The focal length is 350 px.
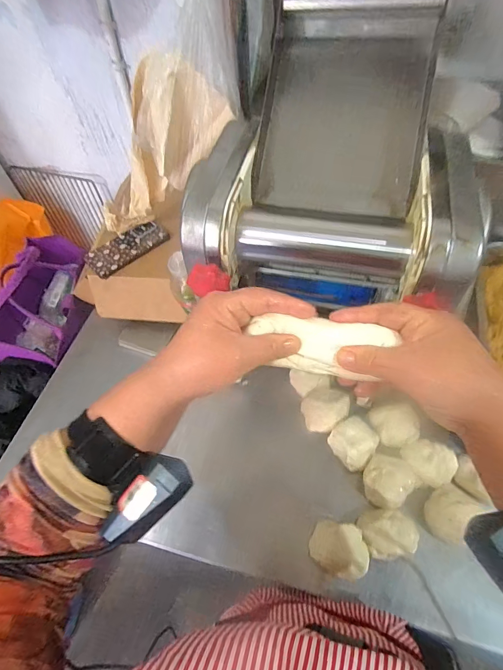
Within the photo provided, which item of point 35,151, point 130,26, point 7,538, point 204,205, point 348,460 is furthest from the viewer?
point 35,151

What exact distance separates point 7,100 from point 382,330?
1163 mm

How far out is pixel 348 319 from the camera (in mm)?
284

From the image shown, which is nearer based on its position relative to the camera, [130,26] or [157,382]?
[157,382]

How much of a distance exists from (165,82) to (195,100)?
0.043 meters

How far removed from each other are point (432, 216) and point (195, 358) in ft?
0.821

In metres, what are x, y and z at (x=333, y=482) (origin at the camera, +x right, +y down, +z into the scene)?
(0.147, 0.266, 0.625)

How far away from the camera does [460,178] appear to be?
1.173ft

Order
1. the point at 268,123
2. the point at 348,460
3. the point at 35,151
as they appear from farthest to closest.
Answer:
the point at 35,151, the point at 348,460, the point at 268,123

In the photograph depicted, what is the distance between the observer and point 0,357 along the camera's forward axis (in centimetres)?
74.6

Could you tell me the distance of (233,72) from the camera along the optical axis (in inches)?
18.25

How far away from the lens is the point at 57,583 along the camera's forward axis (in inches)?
10.01

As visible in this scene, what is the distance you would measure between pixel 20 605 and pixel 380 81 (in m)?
0.614

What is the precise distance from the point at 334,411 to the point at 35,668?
459mm

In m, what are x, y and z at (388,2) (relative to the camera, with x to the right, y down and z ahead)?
(0.159, -0.386, 0.427)

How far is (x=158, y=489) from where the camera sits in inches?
9.68

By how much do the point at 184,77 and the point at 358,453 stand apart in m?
0.567

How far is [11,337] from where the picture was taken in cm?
83.2

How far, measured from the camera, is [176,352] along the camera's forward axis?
25.8cm

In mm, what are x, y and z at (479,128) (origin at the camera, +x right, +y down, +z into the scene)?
(307, -276, 491)

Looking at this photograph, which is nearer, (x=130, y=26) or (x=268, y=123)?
(x=268, y=123)

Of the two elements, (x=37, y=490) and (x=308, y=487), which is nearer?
(x=37, y=490)

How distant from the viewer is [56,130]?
0.961m
